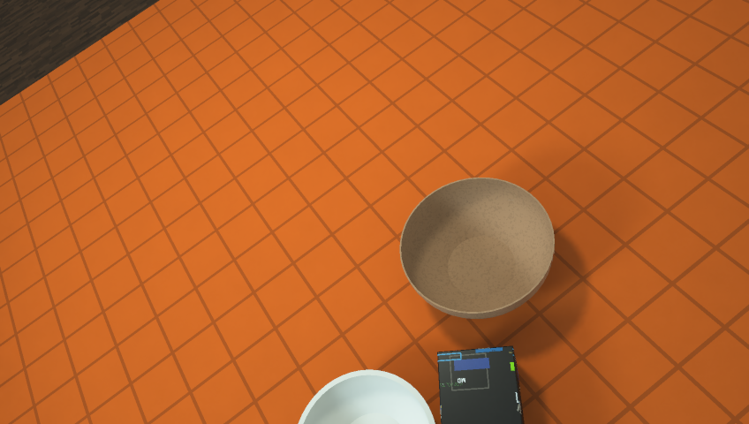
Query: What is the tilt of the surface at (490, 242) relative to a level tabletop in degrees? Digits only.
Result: 1
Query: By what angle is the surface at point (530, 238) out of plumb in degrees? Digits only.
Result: 49
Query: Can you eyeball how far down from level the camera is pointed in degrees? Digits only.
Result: 55
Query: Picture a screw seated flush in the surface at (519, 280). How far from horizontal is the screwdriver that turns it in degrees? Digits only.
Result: 58
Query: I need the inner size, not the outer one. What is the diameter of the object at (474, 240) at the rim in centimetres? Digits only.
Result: 12
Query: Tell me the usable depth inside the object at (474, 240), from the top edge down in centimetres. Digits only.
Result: 4
